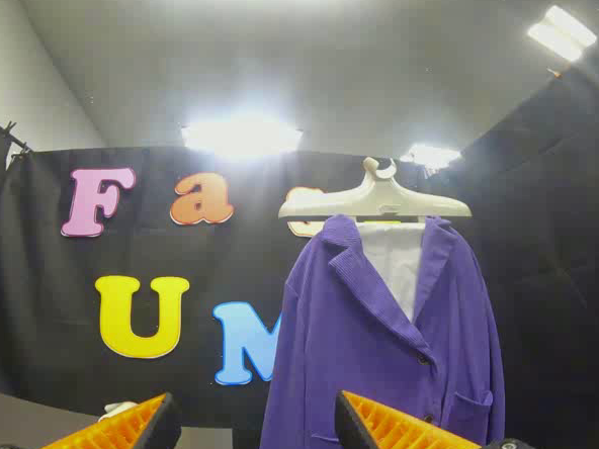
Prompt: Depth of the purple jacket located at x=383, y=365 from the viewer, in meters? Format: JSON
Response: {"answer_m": 0.46}

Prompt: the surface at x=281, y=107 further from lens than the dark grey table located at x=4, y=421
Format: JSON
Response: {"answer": true}

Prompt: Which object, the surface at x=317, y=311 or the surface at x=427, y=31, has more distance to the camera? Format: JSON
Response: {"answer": "surface at x=427, y=31"}

